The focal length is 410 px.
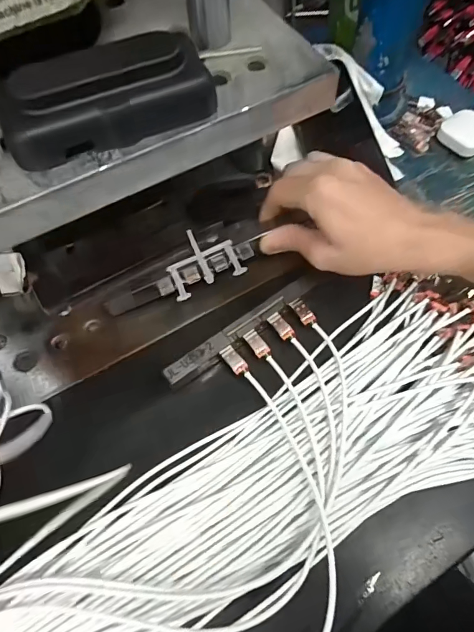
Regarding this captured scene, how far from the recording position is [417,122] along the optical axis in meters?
0.454

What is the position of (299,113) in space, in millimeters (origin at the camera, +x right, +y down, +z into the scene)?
(37, -119, 247)

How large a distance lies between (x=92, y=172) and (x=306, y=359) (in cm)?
20.3

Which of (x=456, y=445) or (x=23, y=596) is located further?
(x=456, y=445)

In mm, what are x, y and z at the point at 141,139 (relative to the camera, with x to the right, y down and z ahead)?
(-48, -88, 213)

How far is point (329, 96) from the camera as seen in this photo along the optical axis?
0.249m

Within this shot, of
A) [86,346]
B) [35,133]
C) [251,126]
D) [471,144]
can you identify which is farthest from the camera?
[471,144]

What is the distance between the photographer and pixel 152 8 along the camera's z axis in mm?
273

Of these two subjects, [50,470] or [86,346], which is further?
[86,346]

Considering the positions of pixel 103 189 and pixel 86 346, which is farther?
pixel 86 346

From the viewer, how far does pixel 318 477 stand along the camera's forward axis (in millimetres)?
268

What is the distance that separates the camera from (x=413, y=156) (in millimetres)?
452

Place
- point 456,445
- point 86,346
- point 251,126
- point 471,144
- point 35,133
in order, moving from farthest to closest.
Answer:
point 471,144 > point 86,346 > point 456,445 > point 251,126 > point 35,133

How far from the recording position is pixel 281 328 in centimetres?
34.6

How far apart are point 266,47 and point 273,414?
9.36 inches

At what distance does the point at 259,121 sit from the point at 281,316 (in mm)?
161

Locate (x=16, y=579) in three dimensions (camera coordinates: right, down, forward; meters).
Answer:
(-0.140, 0.168, 0.260)

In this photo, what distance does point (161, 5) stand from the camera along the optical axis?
0.274m

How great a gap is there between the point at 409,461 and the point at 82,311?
291 mm

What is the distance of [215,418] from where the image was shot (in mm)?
375

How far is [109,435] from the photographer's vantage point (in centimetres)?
34.8

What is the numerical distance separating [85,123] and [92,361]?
0.210 meters

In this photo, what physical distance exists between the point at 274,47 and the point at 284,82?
0.035 m
